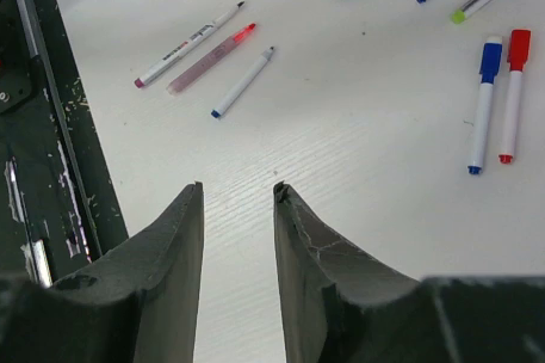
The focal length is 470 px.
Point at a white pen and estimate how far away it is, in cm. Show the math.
Pixel: (211, 28)
Endpoints: (137, 85), (243, 2)
Size in pixels = sqrt((243 - 137)^2 + (85 - 2)^2) = 135 px
Actual size ≈ 13.3 cm
Depth = focal length * actual size / size in pixels = 470 * 13.3 / 135 = 46.3 cm
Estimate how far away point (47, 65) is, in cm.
52.8
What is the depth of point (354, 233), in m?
0.367
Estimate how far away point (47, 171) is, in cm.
48.2
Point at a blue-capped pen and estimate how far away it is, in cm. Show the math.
Pixel: (491, 49)
Endpoints: (472, 173), (495, 36)
Size in pixels = sqrt((495 - 472)^2 + (173 - 36)^2) = 139 px
Actual size ≈ 11.0 cm
Depth = focal length * actual size / size in pixels = 470 * 11.0 / 139 = 37.2 cm
